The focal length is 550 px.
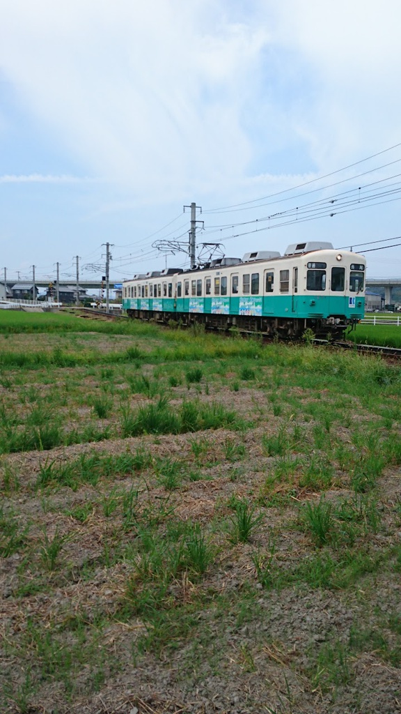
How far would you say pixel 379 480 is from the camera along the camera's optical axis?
499 cm

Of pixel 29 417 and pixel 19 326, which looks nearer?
pixel 29 417

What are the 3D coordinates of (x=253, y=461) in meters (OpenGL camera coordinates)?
(0.51, -1.01, -5.40)

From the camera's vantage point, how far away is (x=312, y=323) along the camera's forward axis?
20.2m

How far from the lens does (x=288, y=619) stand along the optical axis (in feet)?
9.47

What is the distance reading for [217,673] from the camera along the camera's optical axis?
8.16 ft

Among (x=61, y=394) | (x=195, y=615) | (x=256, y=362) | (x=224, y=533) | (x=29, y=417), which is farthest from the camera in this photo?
(x=256, y=362)

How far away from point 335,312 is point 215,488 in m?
16.2

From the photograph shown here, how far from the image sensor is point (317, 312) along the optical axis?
19.6m

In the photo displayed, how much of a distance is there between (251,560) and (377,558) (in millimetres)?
805

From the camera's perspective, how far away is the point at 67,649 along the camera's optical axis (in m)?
2.61

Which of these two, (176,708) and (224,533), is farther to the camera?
(224,533)

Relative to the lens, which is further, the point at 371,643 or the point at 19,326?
the point at 19,326

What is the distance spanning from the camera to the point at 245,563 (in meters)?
3.44

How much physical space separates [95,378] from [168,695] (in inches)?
349

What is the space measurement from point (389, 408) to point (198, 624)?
19.2 ft

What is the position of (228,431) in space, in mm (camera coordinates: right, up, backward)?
(334, -886, -6559)

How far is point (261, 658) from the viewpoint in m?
2.60

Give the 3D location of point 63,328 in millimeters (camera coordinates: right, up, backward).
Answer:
(-7136, 1463, -28750)

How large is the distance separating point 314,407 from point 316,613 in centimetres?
504

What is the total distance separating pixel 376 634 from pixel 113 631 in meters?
1.32

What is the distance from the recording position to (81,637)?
269 centimetres

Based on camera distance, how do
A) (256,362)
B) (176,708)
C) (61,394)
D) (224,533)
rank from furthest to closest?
(256,362), (61,394), (224,533), (176,708)
